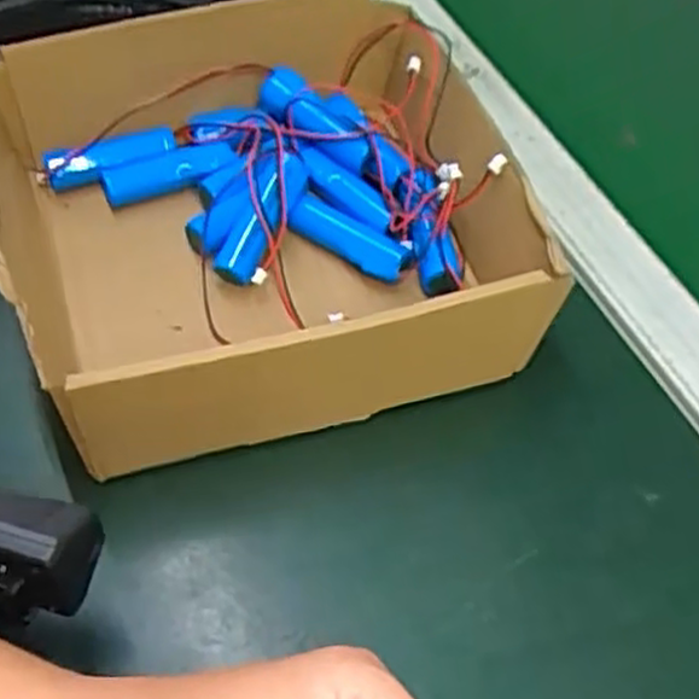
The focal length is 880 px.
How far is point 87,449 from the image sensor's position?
33.0cm

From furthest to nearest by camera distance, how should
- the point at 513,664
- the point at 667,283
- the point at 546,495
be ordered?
the point at 667,283 > the point at 546,495 > the point at 513,664

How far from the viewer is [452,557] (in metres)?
0.346

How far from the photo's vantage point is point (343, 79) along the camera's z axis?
0.494 meters

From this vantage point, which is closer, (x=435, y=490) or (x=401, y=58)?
(x=435, y=490)

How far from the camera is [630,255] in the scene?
45.9 cm

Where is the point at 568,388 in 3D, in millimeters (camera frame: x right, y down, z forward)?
(94, 19, 392)

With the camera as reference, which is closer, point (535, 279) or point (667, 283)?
point (535, 279)

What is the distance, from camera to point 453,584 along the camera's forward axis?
340 mm

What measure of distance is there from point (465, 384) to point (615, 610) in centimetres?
11.1

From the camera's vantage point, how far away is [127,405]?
31.8 cm

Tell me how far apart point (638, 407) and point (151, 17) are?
29.2 cm

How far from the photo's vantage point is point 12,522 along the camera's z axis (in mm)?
272

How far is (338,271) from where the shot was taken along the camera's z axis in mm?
432

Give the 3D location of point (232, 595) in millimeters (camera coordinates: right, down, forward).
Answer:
(-46, 97, 333)

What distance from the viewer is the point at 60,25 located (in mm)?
435

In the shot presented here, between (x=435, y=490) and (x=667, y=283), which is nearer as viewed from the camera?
(x=435, y=490)

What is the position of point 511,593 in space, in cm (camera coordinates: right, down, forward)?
(6.2, 9.6, 33.8)

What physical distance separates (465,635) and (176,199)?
0.856ft

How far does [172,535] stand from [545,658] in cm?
15.3

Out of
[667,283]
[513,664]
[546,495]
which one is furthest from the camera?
[667,283]

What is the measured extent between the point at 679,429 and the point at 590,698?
0.124 metres

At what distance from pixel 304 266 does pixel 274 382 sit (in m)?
0.111
